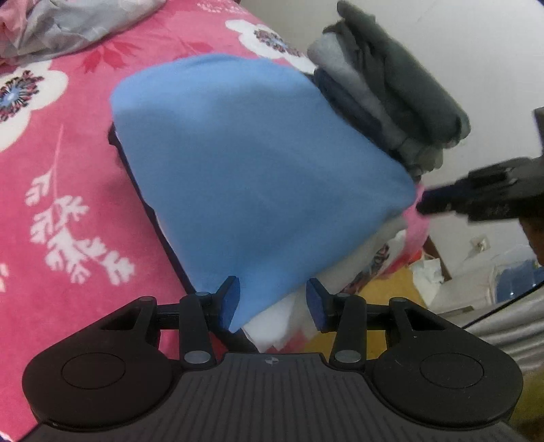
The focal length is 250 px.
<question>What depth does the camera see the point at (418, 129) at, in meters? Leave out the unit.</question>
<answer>0.245</answer>
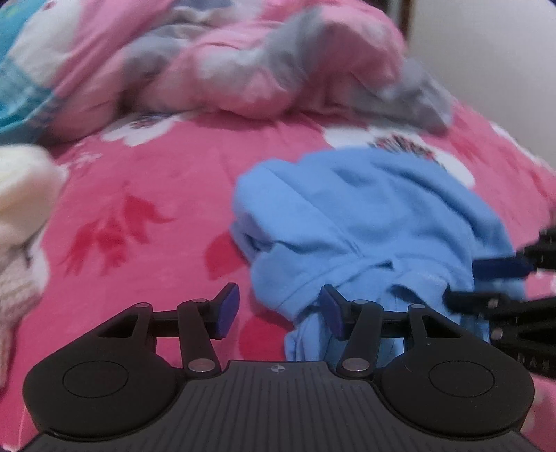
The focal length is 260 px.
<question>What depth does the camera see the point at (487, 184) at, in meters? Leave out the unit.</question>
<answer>0.309</answer>
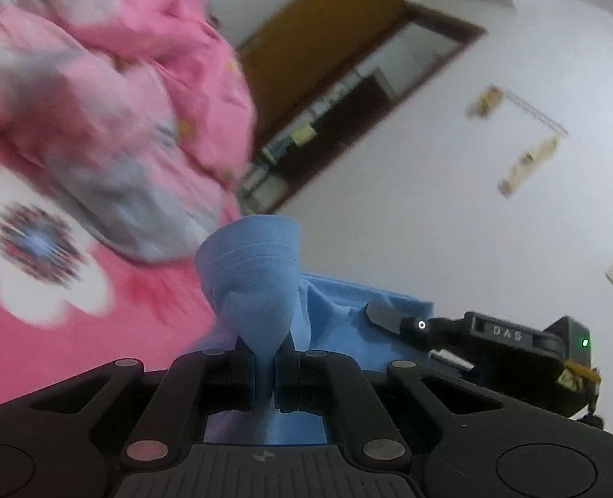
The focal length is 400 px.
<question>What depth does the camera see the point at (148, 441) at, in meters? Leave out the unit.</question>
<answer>0.062</answer>
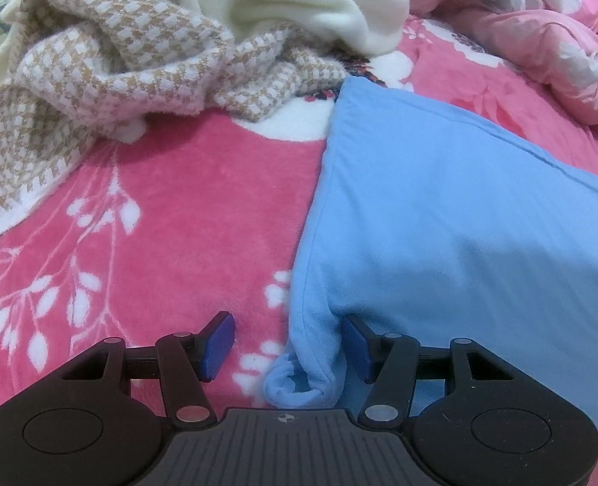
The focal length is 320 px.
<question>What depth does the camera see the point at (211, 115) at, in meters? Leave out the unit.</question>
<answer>0.231</answer>
